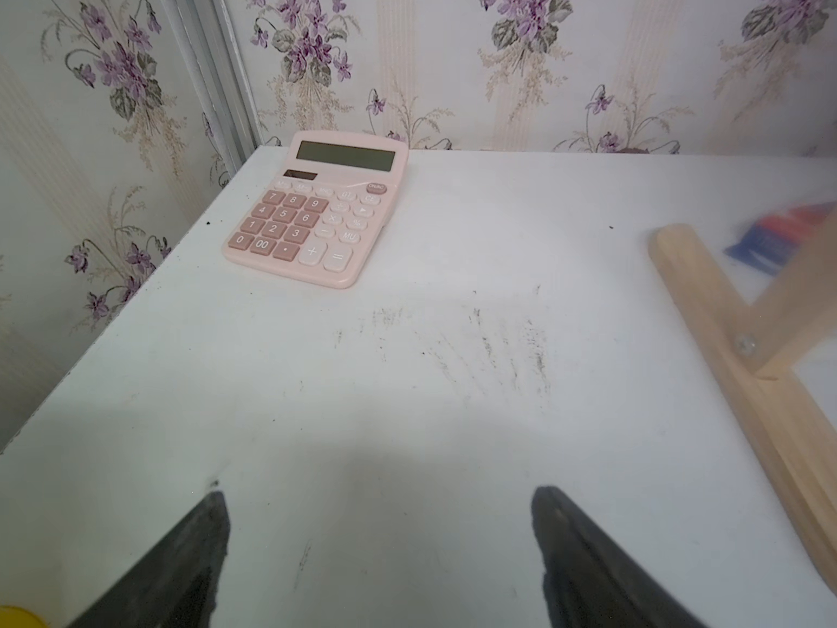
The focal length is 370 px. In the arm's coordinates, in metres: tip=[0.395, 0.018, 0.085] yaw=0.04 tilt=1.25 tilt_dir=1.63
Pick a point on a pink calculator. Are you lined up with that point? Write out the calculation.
Pink calculator: pixel (315, 208)
Going straight down, the gripper lands at: (395, 573)
Error right in the picture ≈ -0.061 m
Error up in the picture ≈ 0.232 m
Picture right, in the arm's axes = (cos(yaw), sin(yaw)) = (cos(0.04), sin(0.04)) = (0.999, 0.040)
Picture up, in the arm's axes = (-sin(yaw), cos(yaw)) = (-0.040, 0.999)
Move = error right × picture right + error up × picture up = -0.061 × (0.999, 0.040) + 0.232 × (-0.040, 0.999) = (-0.070, 0.229) m
Goal = tip + move = (0.395, 0.018) + (-0.070, 0.229) = (0.325, 0.247) m
Length of the move = √((-0.070)² + 0.229²) = 0.239 m
Lined up (within 0.02 m)? 0.239 ≥ 0.02, so no
